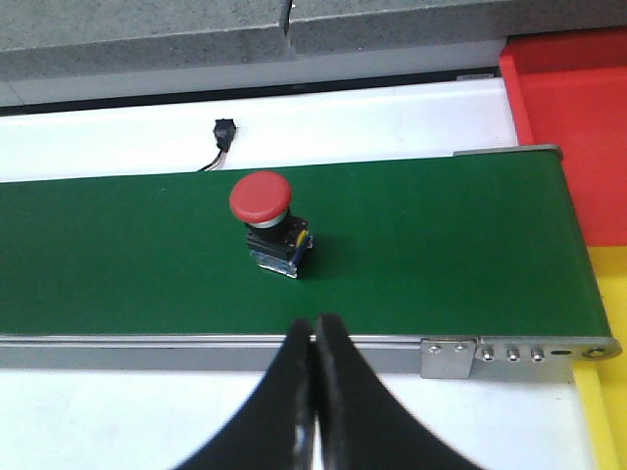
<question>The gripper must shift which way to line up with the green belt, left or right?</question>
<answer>right</answer>
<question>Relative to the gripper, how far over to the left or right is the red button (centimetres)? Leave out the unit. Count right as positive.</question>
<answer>-3.2</answer>
